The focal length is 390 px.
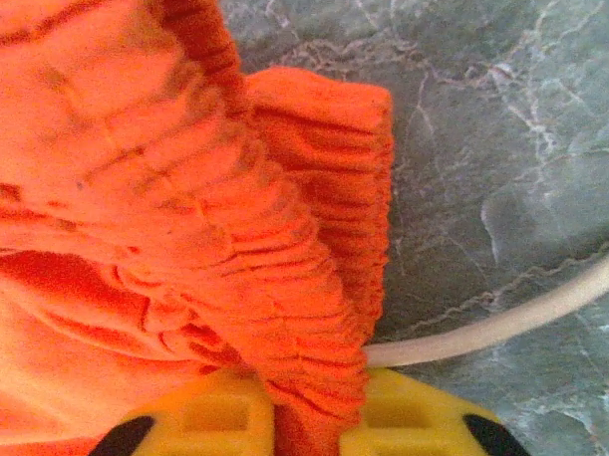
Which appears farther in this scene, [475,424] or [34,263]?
[34,263]

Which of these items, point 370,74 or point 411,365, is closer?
point 370,74

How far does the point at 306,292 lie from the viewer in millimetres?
61

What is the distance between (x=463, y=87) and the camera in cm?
6.7

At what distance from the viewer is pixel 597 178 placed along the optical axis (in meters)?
0.067

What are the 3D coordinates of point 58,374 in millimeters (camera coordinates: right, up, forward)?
(-61, -36, 96)

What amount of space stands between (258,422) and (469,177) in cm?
5.7

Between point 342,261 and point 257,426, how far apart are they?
3.1cm

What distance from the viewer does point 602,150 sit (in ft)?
0.213

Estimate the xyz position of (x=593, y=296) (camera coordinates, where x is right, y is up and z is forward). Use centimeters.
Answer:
(5.4, -1.3, 7.2)

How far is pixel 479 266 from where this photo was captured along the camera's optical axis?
78mm

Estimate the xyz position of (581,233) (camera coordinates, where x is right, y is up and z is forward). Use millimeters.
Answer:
(51, -1, 71)

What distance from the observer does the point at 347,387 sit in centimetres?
6.5

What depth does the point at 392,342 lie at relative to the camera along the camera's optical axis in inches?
3.56

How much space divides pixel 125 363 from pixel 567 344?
0.098m

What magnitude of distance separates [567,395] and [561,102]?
0.062m

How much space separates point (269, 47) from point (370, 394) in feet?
0.223

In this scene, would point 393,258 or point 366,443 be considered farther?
point 393,258

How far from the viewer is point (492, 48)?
64 mm

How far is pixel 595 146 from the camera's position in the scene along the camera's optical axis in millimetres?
65

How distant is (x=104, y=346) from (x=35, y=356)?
20mm
